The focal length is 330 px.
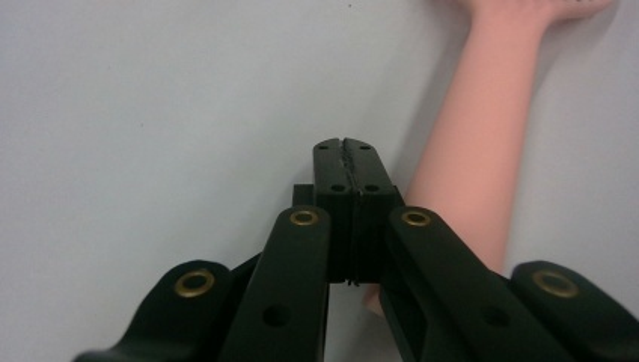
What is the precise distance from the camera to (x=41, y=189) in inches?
5.03

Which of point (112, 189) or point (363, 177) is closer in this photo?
point (363, 177)

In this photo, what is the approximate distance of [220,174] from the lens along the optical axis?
12.1cm

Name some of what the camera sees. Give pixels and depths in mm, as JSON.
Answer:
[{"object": "pink brush handle", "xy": [472, 151], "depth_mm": 91}]

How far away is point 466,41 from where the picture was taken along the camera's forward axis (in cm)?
12.3

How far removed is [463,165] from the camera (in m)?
0.090

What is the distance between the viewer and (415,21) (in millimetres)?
132

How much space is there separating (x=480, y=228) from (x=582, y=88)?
0.242 feet

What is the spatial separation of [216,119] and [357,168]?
67mm

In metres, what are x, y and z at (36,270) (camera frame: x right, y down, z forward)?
(-0.102, 0.032, 0.117)

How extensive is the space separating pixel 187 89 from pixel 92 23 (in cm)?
6.9

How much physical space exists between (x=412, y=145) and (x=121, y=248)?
109 millimetres

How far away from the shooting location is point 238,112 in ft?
0.421

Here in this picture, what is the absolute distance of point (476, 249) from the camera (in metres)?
0.084

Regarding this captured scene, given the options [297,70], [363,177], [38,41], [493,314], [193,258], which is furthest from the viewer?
[38,41]

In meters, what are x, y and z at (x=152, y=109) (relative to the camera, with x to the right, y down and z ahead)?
(-0.069, -0.030, 0.134)

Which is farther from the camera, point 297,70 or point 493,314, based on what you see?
point 297,70

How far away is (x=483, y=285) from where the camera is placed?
0.188 ft
